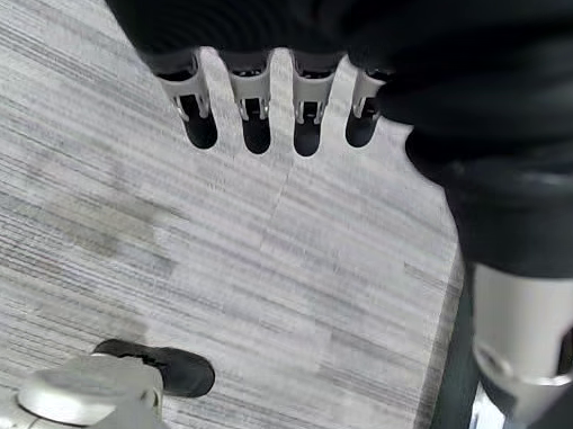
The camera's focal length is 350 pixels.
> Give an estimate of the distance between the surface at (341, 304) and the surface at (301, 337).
0.095 m
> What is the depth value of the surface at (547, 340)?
0.066 m
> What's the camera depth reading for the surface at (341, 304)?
0.644 m
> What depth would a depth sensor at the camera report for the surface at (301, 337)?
0.617 m
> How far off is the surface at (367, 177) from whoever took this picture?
0.694 m
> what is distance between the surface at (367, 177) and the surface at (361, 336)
0.305 m
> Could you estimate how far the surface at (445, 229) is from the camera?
0.724 m
